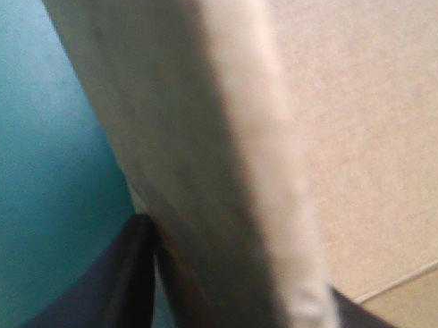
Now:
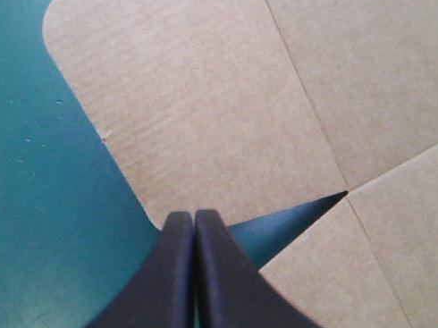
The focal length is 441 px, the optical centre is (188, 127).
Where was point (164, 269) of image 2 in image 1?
on the gripper
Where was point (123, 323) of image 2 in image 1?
on the gripper
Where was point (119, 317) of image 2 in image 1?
on the gripper
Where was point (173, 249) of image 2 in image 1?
on the gripper
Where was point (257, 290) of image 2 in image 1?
on the gripper
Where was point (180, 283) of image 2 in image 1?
on the gripper
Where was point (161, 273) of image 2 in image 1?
on the gripper
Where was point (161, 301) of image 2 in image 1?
on the gripper
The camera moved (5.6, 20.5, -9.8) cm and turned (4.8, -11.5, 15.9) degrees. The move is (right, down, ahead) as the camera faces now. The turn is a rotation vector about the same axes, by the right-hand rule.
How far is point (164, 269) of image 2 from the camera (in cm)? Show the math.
Match in image 1: it moves with the camera, so can't triangulate
Depth by eye ≈ 8.6 cm
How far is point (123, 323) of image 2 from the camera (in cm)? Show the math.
Match in image 1: it moves with the camera, so can't triangulate
Depth by eye ≈ 6.9 cm
